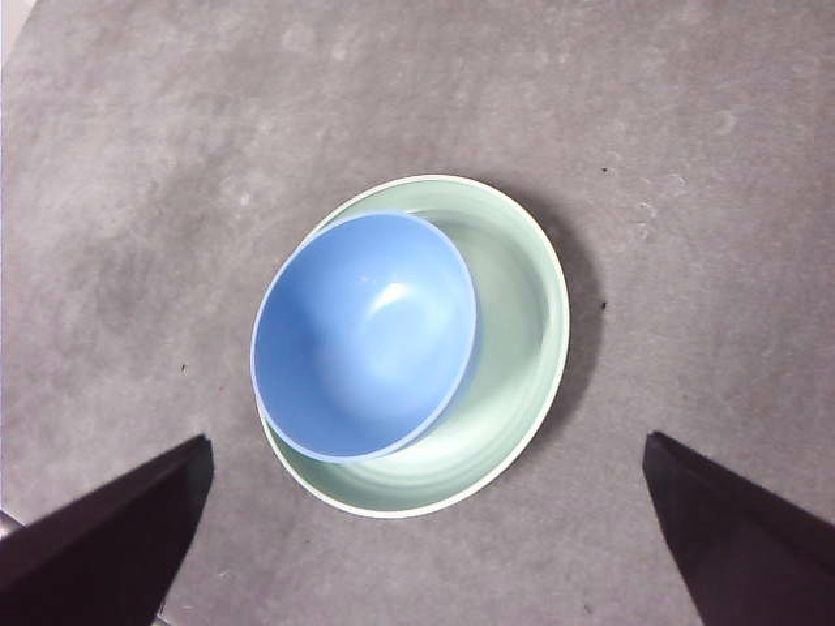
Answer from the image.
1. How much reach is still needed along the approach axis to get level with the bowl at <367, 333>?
22.9 centimeters from the fingertips.
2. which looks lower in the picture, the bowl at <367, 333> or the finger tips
The finger tips are lower in the picture.
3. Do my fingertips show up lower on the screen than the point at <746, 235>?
Yes.
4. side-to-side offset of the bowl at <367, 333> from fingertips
3.8 centimeters left, roughly.
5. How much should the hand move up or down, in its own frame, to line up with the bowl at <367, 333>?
Go 7.2 centimeters down.
